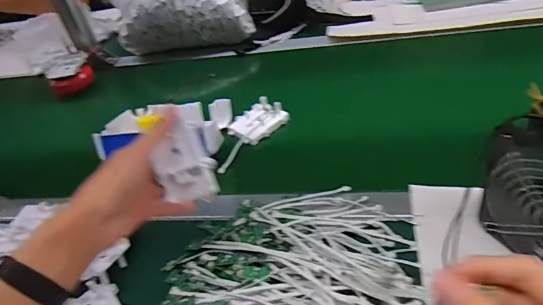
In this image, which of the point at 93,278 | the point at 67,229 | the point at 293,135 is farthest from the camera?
the point at 293,135

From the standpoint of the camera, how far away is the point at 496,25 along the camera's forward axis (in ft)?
2.714

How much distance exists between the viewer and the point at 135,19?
86.0 cm

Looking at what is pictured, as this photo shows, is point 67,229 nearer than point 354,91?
Yes

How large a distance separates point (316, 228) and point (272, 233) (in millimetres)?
50

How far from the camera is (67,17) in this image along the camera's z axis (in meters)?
0.840

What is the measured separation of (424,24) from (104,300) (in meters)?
0.761

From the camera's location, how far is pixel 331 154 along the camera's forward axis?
1.128 meters

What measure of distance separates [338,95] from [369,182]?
252 millimetres

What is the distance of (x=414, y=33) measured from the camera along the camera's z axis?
2.842 feet

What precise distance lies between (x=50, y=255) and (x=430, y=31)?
31.42 inches

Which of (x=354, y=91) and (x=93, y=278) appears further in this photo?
(x=354, y=91)

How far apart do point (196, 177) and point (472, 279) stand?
249mm

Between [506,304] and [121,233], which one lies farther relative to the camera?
[121,233]

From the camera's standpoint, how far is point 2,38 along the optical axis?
3.619 feet

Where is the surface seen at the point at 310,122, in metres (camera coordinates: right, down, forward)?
(0.097, -0.077, 1.084)

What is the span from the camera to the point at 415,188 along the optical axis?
516 millimetres

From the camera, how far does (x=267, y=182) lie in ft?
3.493

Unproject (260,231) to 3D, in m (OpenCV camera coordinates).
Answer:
(-0.013, 0.088, 0.481)

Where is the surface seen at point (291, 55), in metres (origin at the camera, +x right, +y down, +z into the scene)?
(0.045, -0.228, 0.987)

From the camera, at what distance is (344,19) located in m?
0.916

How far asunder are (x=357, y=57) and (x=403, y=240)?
26.86 inches

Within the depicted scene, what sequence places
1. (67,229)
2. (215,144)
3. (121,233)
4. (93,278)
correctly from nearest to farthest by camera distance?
(67,229)
(121,233)
(93,278)
(215,144)
